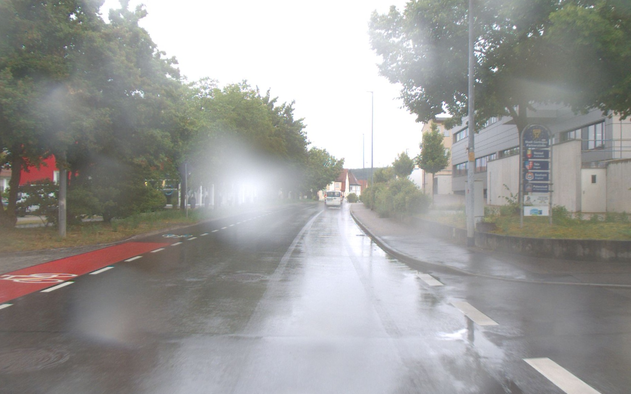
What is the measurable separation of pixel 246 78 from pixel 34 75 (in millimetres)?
17770

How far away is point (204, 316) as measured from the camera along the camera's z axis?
288 inches

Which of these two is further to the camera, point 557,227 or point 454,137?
point 454,137

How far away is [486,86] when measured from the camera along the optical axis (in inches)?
651

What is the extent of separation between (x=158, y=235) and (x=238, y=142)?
37.1 ft

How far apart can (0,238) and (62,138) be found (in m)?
2.85

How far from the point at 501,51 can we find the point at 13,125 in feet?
41.1

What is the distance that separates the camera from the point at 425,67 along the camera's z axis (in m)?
17.3

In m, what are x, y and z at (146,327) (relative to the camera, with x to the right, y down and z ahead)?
(-1.89, 1.40, 6.68)

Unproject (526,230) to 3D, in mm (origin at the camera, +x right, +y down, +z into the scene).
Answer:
(4977, 742, 13892)

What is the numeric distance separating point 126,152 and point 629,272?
49.2 feet

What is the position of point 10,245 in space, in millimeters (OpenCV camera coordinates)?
(-7409, 1131, 14484)

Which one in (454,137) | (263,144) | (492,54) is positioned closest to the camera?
(492,54)

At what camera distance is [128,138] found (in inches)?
847

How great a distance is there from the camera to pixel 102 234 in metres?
18.2

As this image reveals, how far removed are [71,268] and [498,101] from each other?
12.5m

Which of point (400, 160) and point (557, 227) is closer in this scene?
point (557, 227)

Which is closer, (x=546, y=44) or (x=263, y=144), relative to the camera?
(x=546, y=44)

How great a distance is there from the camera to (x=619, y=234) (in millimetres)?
11637

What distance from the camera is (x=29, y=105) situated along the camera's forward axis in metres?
13.5

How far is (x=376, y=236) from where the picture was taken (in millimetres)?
20341

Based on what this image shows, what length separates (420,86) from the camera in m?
17.6

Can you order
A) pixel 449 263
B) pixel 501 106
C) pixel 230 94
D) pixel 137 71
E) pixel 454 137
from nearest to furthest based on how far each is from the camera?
pixel 449 263, pixel 501 106, pixel 137 71, pixel 230 94, pixel 454 137
